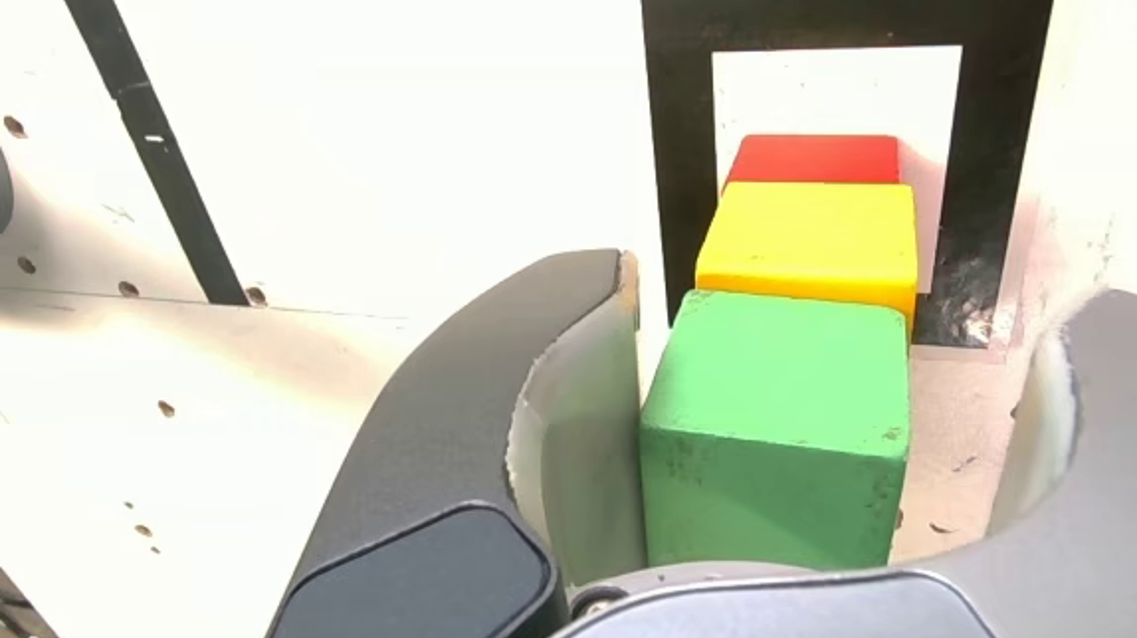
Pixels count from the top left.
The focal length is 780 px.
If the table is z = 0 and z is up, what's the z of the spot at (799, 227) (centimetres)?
6.3 centimetres
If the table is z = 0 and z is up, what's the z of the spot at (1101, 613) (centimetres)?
16.4 centimetres
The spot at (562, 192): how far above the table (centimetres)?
0.0 centimetres
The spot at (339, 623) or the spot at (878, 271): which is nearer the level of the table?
the spot at (878, 271)
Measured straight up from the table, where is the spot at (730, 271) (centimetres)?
8.1 centimetres
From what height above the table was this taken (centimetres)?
20.7 centimetres
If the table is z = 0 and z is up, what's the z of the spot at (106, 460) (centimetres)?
0.0 centimetres
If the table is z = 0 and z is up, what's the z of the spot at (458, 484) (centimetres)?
15.9 centimetres
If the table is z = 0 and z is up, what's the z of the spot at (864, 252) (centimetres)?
7.3 centimetres
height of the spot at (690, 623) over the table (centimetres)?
17.2 centimetres
